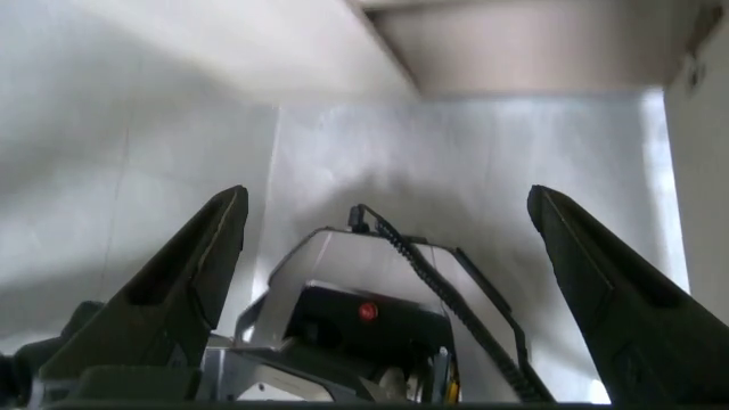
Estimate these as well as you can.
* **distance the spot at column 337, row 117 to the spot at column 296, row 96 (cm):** 11.6
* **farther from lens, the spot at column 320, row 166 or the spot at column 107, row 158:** spot at column 320, row 166
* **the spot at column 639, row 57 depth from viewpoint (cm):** 51.4
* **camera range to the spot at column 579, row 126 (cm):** 74.7
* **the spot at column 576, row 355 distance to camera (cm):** 75.2
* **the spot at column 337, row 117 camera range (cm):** 95.4
